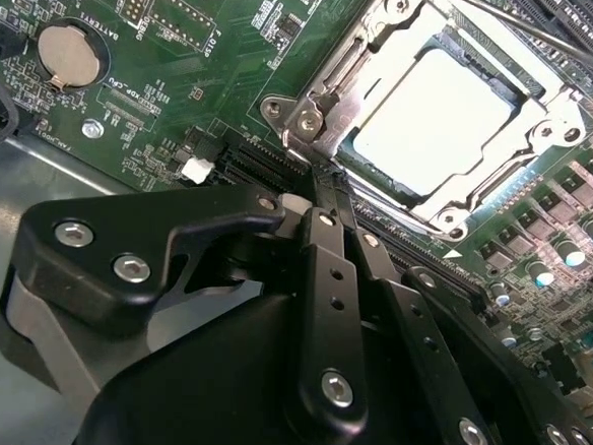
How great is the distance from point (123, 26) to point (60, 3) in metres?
0.02

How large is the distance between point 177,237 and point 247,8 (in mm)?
82

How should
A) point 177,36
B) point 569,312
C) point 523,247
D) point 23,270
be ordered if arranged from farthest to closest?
point 569,312 → point 523,247 → point 177,36 → point 23,270

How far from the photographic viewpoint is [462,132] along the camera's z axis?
0.459 ft

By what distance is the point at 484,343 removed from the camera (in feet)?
0.32

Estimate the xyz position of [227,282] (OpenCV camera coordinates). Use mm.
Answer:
(-19, 17, 112)

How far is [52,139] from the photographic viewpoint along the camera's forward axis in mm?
154

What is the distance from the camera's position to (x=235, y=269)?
110mm

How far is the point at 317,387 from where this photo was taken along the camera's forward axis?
0.06m

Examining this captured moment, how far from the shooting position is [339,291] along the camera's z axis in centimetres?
8.8

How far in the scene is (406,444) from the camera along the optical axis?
6.7 cm

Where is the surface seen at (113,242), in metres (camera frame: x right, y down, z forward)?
(-0.035, 0.004, 0.076)

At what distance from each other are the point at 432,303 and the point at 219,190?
2.51 inches

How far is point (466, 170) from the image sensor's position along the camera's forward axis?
15.0 cm

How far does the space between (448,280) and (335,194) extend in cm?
8.2

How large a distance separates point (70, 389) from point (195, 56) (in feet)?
0.36

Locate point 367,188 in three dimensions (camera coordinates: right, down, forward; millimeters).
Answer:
(28, -13, 159)

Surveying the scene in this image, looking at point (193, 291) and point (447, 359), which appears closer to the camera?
point (447, 359)

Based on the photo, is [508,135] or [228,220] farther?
[508,135]

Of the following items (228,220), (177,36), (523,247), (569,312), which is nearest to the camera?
(228,220)

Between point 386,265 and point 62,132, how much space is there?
0.427ft

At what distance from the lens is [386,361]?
8.3 centimetres

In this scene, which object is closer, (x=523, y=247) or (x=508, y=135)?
(x=508, y=135)
